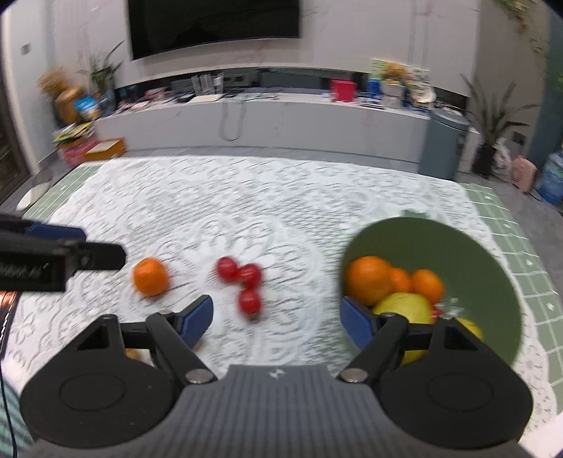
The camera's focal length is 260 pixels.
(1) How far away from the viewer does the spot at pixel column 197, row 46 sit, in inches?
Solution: About 55 inches.
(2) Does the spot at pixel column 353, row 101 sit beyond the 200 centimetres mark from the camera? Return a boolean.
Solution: false
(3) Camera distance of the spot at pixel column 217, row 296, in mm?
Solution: The spot at pixel column 217, row 296 sits about 291 millimetres away.
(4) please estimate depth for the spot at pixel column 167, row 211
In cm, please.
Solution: Somewhere near 42 centimetres.
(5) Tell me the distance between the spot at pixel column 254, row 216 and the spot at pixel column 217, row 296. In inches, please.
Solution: It's about 6 inches.
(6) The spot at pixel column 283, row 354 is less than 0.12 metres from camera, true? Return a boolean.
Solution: false
